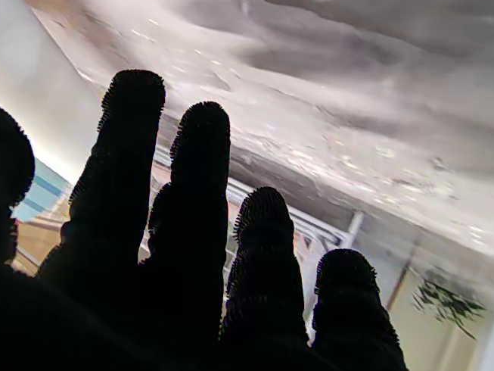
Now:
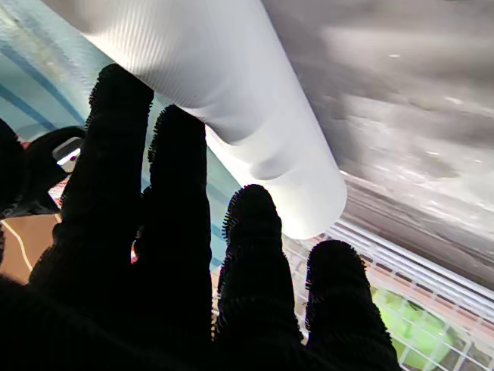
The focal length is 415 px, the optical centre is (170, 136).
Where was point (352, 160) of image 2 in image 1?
hidden
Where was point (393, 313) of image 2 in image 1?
hidden
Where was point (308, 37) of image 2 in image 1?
out of view
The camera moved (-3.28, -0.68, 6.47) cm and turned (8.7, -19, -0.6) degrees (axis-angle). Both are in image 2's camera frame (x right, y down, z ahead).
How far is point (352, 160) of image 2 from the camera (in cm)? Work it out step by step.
Same point in image 1: hidden, so can't triangulate
Depth by eye ≈ 22.4 cm
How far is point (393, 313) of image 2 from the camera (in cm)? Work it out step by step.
Same point in image 1: hidden, so can't triangulate
Depth by eye ≈ 33.5 cm
